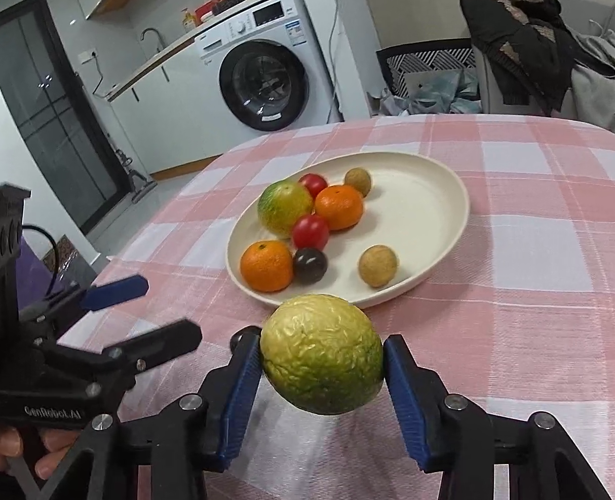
The photo places the wrinkled yellow-green fruit at pixel (321, 354) at a depth of 4.0 inches.
Looking through the camera, the cream plate at pixel (429, 201) is about 9.7 inches away.
The nearer to the camera, of the point at (428, 431) and the point at (342, 431), is the point at (428, 431).
The camera sees the point at (86, 276) at a depth of 51.4 inches.
The real-world distance between the point at (509, 344) and the cream plate at pixel (429, 201) is approximately 5.6 inches.
Measured from the camera, the point at (333, 84) is 49.3 inches away.
Checking the point at (509, 344) against the point at (295, 262), the one with less depth is the point at (509, 344).
The distance between the lens and the point at (89, 85) is 67.8 inches.
